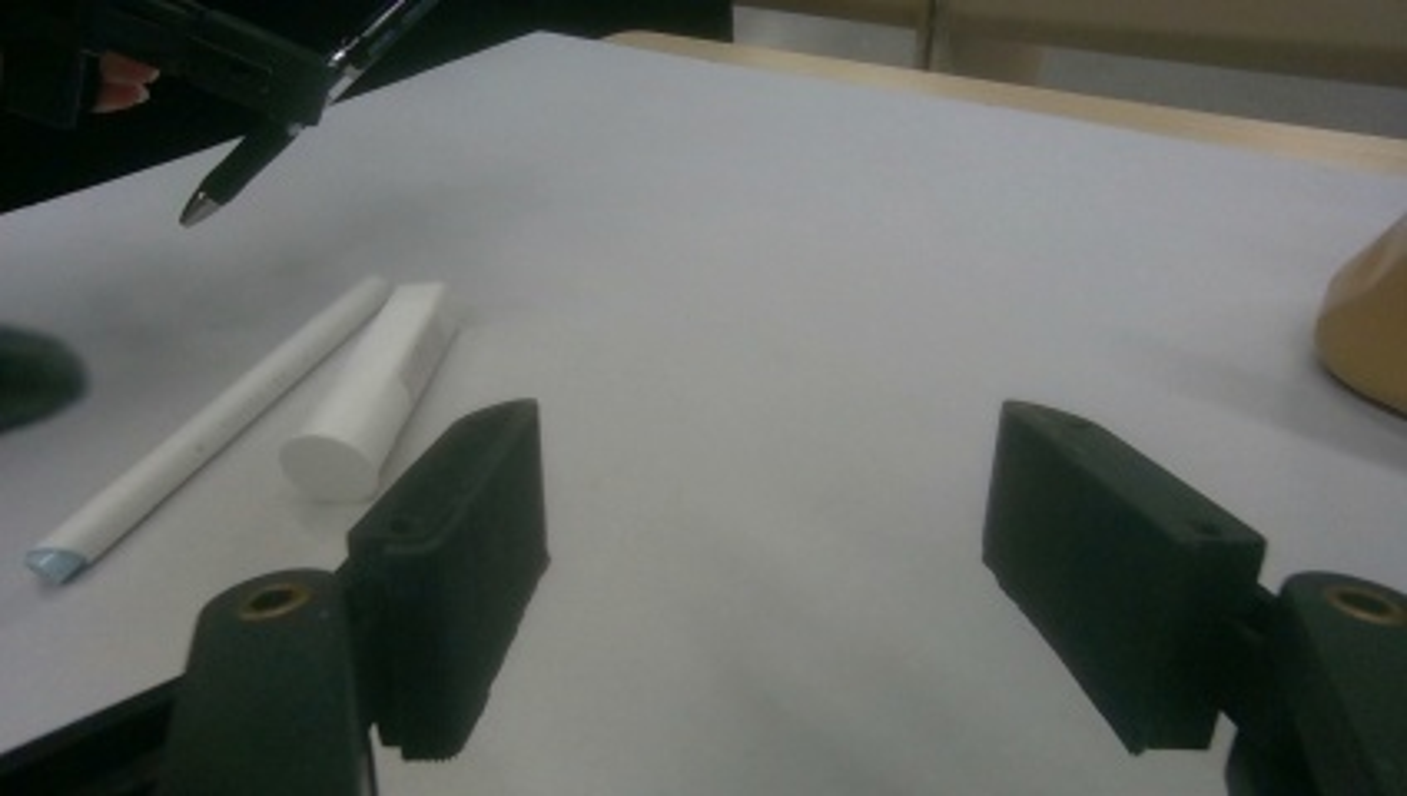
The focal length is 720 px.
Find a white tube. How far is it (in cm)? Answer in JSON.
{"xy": [111, 515], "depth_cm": 20.5}
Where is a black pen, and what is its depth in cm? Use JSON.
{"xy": [267, 140], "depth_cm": 27.1}
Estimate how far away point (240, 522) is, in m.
0.209
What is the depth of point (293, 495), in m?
0.215
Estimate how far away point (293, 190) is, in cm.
39.4
